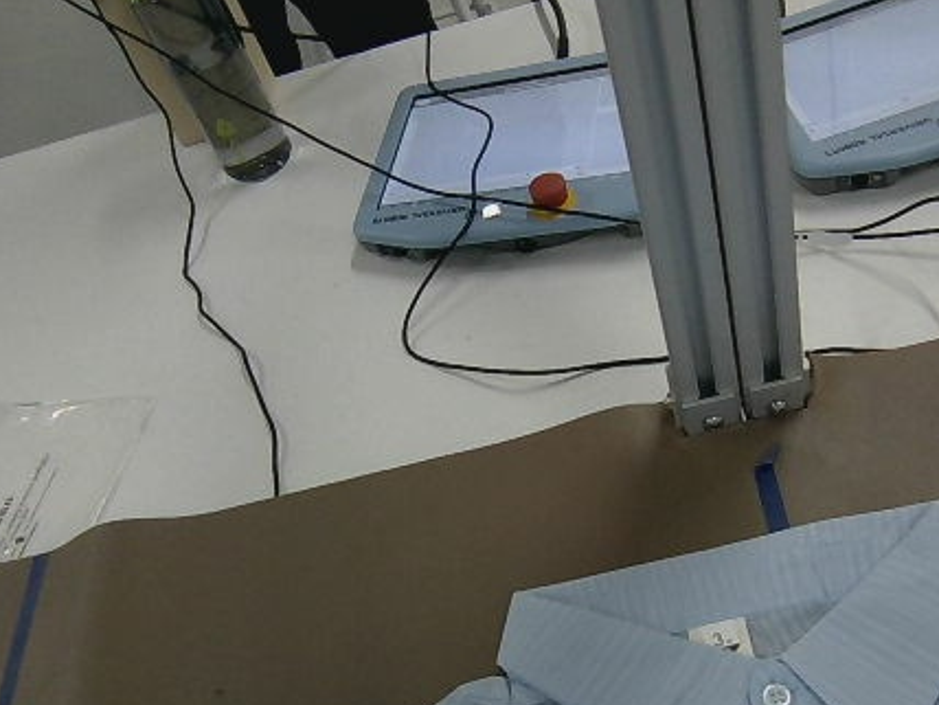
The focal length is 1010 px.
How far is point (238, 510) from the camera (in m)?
0.559
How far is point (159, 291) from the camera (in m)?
0.892
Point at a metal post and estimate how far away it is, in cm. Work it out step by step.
Position in the image: (716, 198)
Opposite edges: (639, 207), (788, 179)
Apparent size = √((788 − 639)² + (207 − 179)²) = 152 px
Physical size ≈ 6.0 cm
Distance from the camera = focal length × physical size / apparent size = 1010 × 6.0 / 152 = 39.9 cm
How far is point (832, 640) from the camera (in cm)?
43.2
